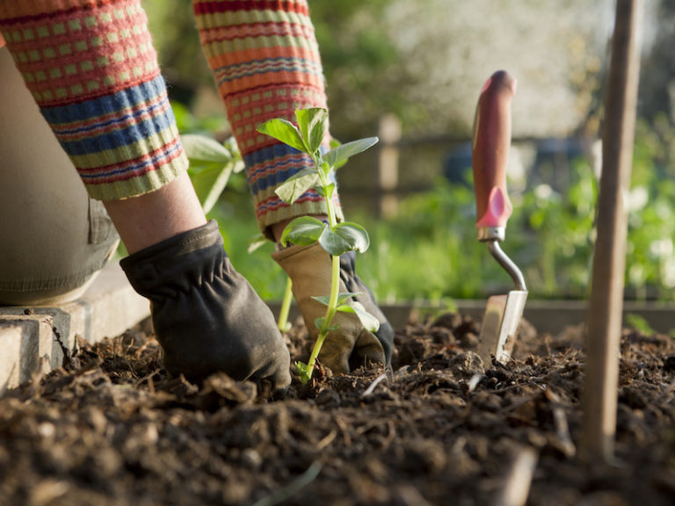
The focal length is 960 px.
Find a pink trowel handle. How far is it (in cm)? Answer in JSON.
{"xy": [493, 151], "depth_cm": 82.2}
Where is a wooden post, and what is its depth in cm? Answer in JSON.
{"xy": [388, 165], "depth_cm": 400.1}
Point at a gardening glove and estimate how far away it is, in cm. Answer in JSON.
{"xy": [206, 310], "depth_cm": 70.0}
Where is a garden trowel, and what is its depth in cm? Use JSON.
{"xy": [496, 213], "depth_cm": 82.8}
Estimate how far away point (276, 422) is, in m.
0.619
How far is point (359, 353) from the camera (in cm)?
81.2
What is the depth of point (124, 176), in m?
0.691
